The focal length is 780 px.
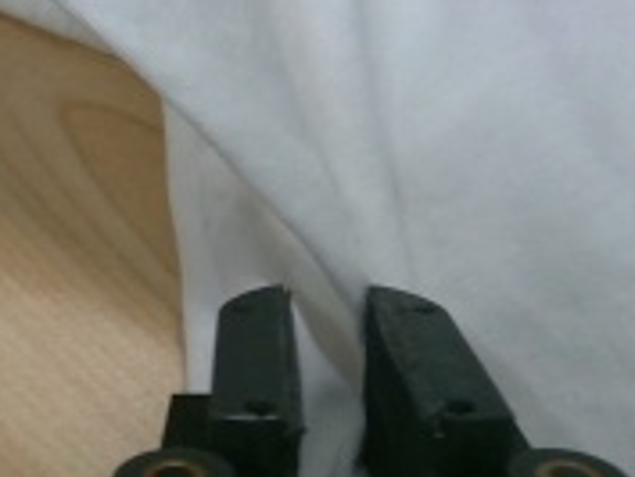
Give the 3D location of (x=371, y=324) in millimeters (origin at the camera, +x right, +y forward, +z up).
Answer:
(6, 93, -10)

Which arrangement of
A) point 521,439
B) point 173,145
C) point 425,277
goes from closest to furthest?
point 521,439, point 425,277, point 173,145

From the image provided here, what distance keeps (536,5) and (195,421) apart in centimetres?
11.2

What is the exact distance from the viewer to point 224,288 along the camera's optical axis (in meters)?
0.110

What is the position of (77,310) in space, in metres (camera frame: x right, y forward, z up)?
(-0.038, 0.121, -0.011)

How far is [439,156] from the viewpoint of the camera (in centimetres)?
13.0

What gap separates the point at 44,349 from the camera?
11.7 centimetres

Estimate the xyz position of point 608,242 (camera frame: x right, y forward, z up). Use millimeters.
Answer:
(41, 115, -1)

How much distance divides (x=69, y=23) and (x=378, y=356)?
0.316 ft

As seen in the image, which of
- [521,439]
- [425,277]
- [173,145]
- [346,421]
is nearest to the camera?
[521,439]

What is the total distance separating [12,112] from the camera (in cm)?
13.7

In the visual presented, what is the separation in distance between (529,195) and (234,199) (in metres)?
0.045

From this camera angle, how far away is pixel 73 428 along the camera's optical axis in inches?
4.40

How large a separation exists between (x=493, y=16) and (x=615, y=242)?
56 mm

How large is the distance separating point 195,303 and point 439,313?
3.9 cm

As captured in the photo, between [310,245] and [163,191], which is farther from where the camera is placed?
[163,191]

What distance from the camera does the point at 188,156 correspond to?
136 mm

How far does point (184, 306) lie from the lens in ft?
0.383

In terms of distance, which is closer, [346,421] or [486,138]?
[346,421]

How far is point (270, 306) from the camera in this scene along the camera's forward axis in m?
0.092

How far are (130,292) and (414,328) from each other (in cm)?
5.4

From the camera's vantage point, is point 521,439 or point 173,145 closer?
point 521,439

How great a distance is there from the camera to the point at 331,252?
0.100 metres
